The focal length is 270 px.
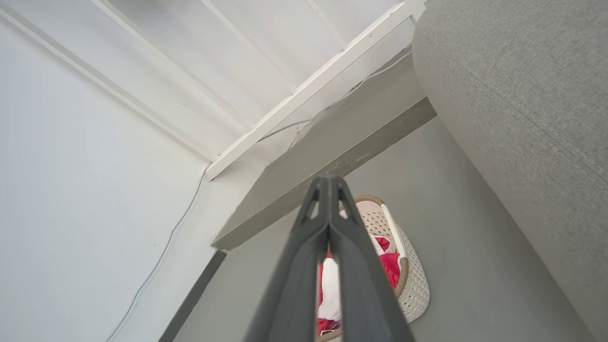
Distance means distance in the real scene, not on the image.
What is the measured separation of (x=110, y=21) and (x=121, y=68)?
0.140 m

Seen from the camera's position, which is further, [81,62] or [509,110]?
[81,62]

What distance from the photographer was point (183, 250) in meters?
0.985

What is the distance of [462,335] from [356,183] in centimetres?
43.6

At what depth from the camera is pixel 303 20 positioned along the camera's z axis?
2.945 ft

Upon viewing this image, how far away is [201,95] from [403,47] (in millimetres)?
730

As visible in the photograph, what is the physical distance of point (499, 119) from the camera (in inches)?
9.07

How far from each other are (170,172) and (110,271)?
1.157 ft

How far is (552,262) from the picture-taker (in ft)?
0.723

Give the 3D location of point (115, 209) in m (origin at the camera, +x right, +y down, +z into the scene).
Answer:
(-0.584, 0.118, 0.859)

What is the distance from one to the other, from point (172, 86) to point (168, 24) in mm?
201

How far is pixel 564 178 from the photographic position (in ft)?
0.542

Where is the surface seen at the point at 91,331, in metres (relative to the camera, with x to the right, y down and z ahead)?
(-0.657, 0.498, 0.847)

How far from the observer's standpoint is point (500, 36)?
0.785 ft

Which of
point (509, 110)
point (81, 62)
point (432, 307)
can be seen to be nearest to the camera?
point (509, 110)

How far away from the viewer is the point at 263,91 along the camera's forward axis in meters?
1.041

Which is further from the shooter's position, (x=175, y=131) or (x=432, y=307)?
(x=175, y=131)

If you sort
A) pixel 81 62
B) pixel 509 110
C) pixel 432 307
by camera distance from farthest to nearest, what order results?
pixel 81 62 → pixel 432 307 → pixel 509 110

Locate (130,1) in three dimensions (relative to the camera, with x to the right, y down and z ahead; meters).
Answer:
(-0.531, -0.518, 0.810)

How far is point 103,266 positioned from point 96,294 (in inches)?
3.44

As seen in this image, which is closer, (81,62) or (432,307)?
(432,307)

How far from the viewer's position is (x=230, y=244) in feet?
3.402

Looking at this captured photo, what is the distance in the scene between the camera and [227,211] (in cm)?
105.8
